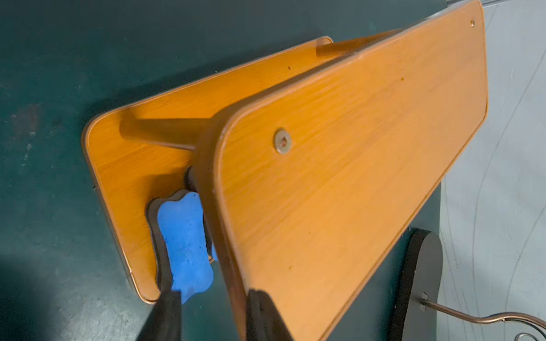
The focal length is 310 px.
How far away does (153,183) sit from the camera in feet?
0.694

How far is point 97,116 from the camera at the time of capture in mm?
179

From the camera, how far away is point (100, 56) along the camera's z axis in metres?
0.182

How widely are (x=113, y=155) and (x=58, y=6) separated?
93 mm

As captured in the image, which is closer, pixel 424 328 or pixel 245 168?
pixel 245 168

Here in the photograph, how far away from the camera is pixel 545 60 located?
0.598 metres

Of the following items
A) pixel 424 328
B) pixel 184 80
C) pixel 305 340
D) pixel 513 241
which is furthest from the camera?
pixel 513 241

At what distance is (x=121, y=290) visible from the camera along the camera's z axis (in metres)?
0.211

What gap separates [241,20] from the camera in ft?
0.880

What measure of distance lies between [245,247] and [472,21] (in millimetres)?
259

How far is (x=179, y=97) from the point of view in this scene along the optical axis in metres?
0.225

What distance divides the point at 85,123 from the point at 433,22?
22.8 cm

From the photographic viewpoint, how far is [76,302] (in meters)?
0.189

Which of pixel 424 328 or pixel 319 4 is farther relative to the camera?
pixel 424 328

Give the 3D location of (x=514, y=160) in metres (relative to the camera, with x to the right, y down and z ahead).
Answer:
(0.413, -0.022, 0.632)

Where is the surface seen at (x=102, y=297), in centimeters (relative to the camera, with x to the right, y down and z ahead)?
(-11.6, 8.0, 20.1)

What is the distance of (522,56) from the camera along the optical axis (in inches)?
24.16

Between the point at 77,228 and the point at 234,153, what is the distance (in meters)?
0.154

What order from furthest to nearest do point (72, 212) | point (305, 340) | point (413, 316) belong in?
1. point (413, 316)
2. point (72, 212)
3. point (305, 340)

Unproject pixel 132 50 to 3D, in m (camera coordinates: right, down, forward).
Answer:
(-0.099, -0.079, 0.197)

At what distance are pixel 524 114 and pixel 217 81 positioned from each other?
599 mm

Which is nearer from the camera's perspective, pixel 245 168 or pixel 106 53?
pixel 245 168
